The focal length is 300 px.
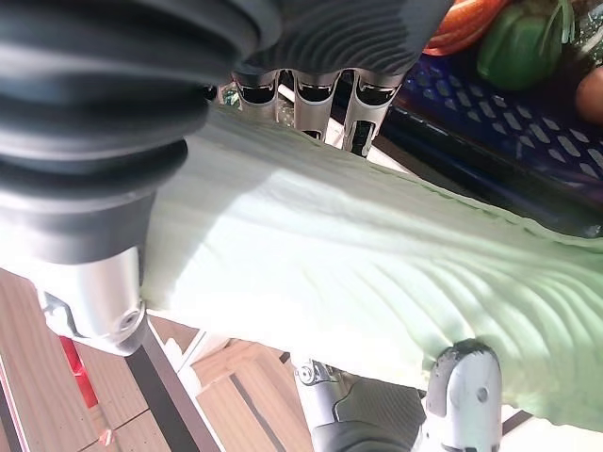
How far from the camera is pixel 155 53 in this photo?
0.134 ft

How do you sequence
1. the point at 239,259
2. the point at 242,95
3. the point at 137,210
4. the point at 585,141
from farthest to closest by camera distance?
1. the point at 585,141
2. the point at 242,95
3. the point at 239,259
4. the point at 137,210

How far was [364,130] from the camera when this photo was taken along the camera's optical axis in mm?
140

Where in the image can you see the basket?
[491, 140]

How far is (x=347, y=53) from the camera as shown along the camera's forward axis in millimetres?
74

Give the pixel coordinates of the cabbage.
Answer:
(378, 272)

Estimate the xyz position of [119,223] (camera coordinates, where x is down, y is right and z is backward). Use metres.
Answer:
(-0.004, -0.035, -0.063)

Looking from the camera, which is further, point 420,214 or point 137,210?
point 420,214

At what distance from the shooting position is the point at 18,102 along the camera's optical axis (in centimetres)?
3.9

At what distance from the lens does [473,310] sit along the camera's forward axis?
8.8cm

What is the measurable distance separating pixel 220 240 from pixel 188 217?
0.01 m

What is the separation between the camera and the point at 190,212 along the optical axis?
0.273 ft

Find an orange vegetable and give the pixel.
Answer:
[462, 24]

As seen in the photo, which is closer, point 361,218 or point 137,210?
point 137,210

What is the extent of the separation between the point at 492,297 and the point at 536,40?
34.6cm

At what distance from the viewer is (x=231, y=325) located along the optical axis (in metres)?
0.09

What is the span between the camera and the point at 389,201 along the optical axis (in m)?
0.09

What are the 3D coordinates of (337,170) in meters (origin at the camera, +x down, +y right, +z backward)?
(-0.022, 0.016, -0.094)

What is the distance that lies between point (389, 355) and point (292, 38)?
8.7 cm

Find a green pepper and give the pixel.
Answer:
[517,46]
